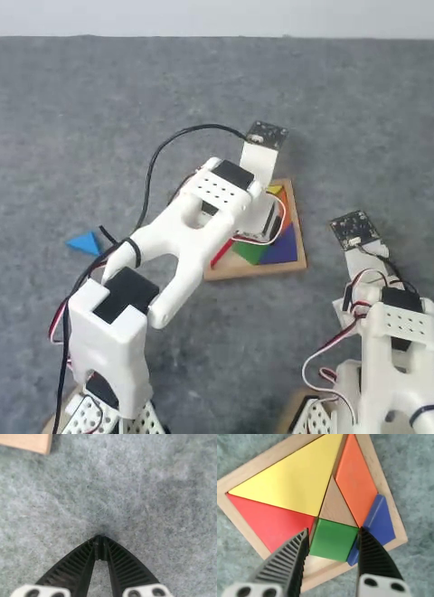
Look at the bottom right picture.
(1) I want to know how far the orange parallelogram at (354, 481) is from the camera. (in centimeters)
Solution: 10.9 cm
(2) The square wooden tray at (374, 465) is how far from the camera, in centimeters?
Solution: 10.5 cm
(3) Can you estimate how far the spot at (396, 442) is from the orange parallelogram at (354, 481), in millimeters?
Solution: 37 mm
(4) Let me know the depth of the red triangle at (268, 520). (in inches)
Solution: 4.6 in
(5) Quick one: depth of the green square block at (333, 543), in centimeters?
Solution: 12.4 cm
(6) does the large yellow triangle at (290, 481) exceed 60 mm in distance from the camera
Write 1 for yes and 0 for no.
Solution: 1
